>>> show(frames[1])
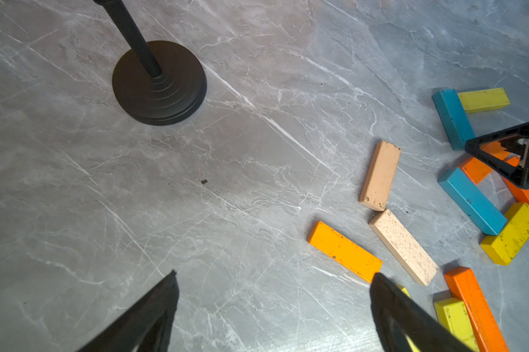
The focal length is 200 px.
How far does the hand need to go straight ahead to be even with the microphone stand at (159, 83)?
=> 207 millimetres
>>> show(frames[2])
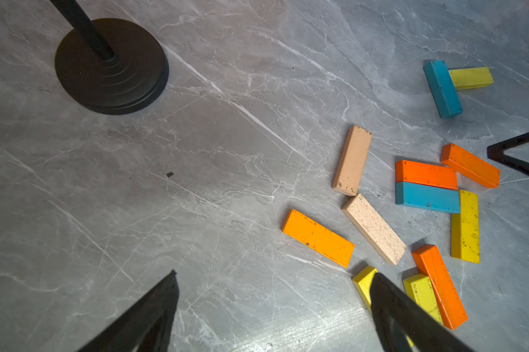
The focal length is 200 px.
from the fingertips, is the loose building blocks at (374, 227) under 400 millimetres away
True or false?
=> true
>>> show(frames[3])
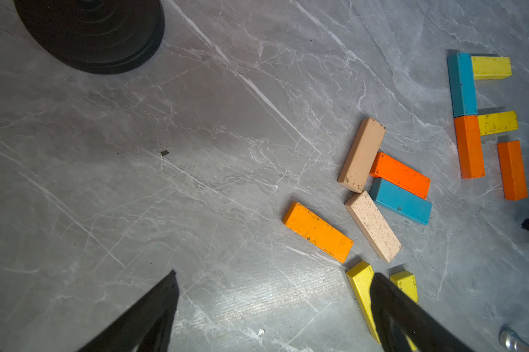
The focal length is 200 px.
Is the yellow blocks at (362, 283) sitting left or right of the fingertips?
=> right
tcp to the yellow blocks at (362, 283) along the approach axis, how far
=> 93 millimetres
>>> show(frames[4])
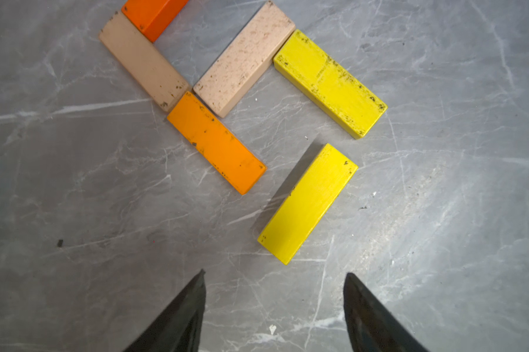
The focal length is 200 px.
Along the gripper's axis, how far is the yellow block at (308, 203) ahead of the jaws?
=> 62 millimetres
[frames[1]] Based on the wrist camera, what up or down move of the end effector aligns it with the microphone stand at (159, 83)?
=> 71 millimetres up
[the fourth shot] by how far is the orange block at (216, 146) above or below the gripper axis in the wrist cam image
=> 35 millimetres up
